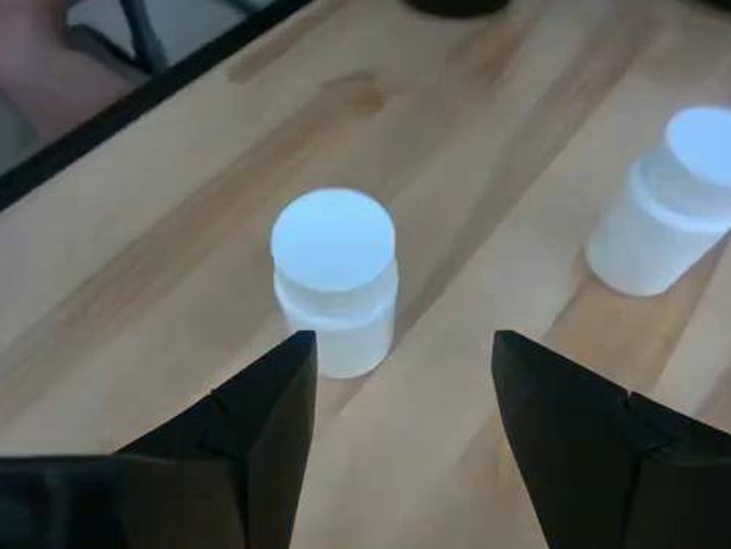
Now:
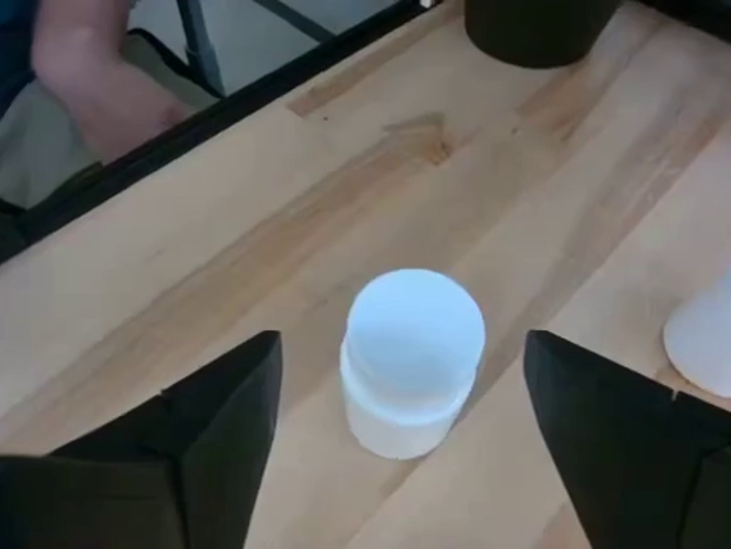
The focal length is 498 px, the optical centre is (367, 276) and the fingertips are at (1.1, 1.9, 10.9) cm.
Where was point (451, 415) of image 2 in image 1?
[382, 317]
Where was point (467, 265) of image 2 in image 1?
[402, 204]
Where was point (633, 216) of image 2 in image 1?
[553, 148]
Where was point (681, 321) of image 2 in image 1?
[599, 236]
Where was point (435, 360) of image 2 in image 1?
[355, 266]
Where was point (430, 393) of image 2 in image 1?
[357, 295]
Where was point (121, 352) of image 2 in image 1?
[80, 310]
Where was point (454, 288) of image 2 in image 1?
[368, 203]
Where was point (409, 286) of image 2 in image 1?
[327, 206]
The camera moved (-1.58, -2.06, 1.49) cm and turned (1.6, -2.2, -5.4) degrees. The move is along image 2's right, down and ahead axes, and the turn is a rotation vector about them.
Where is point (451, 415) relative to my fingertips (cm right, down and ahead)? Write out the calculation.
Same point in image 1: (382, 317)
Lens distortion: small
Corrected for the turn = (382, 317) rotated by (-1.6, 2.2, 5.4) degrees = (397, 333)
Disparity in y = 333 − 415 = -82 px
Pixels from centre = 333 − 276 = 57 px
Depth = (focal length × move down − pixels from centre × move ahead) ÷ disparity = (498 × (-2.06) − 57 × 1.49) ÷ (-82) = (-1025.88 − 84.93) ÷ (-82) = -1110.81 ÷ (-82) = 13.5 cm
Right of the camera = (x − centre x) × depth ÷ focal length = (451 − 367) × 13.5 ÷ 498 = 2.3 cm
Down from the camera = (y − centre y) × depth ÷ focal length = (415 − 276) × 13.5 ÷ 498 = 3.8 cm
From the fingertips = (right, down, depth) − fingertips = (2.3, 3.8, 13.5) − (1.1, 1.9, 10.9) = (1.2, 1.9, 2.6) cm
Is that point where the fingertips would close? no
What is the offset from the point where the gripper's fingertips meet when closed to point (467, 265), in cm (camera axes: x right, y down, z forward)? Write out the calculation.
Same point in image 1: (402, 204)
Lens distortion: small
Corrected for the turn = (402, 204) rotated by (-1.6, 2.2, 5.4) degrees = (427, 222)
Disparity in y = 222 − 265 = -43 px
Pixels from centre = 222 − 276 = -54 px
Depth = (focal length × move down − pixels from centre × move ahead) ÷ disparity = (498 × (-2.06) − (-54) × 1.49) ÷ (-43) = (-1025.88 − (-80.46)) ÷ (-43) = -945.42 ÷ (-43) = 22.0 cm
Right of the camera = (x − centre x) × depth ÷ focal length = (467 − 367) × 22.0 ÷ 498 = 4.4 cm
Down from the camera = (y − centre y) × depth ÷ focal length = (265 − 276) × 22.0 ÷ 498 = -0.5 cm
From the fingertips = (right, down, depth) − fingertips = (4.4, -0.5, 22.0) − (1.1, 1.9, 10.9) = (3.3, -2.4, 11.1) cm
Is that point where the fingertips would close? no
